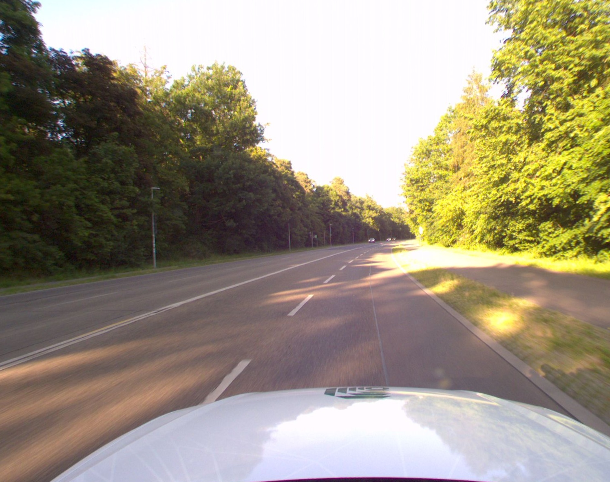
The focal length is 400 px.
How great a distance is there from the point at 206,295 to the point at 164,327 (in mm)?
4074

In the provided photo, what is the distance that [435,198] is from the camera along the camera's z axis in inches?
1969

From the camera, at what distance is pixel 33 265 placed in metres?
19.7

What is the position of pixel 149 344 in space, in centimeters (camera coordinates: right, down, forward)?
(-229, 154, 631)

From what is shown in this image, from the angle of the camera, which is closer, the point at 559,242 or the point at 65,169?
the point at 559,242

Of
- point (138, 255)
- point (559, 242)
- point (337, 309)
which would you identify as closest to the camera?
point (337, 309)

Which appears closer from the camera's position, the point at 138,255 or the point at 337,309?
the point at 337,309

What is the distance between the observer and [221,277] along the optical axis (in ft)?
55.7

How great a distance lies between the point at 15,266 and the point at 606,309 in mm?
22094

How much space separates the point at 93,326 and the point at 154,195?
2188cm

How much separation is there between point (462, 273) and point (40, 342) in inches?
546

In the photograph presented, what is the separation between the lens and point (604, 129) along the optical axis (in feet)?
35.9

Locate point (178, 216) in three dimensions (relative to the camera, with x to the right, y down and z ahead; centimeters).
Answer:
(-1030, -205, 3456)

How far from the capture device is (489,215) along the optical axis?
82.2ft

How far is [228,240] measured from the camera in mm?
42600

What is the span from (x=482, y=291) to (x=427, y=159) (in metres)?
49.5

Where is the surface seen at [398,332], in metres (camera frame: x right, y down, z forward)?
(1.54, 1.46, 6.29)

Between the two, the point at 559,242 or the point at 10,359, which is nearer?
the point at 10,359

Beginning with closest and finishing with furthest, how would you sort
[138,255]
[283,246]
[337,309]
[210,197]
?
[337,309]
[138,255]
[210,197]
[283,246]

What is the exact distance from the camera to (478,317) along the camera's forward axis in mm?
7159

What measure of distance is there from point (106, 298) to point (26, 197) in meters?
9.62

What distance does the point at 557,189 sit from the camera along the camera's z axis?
15874 millimetres

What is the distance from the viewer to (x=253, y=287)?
13.1 m
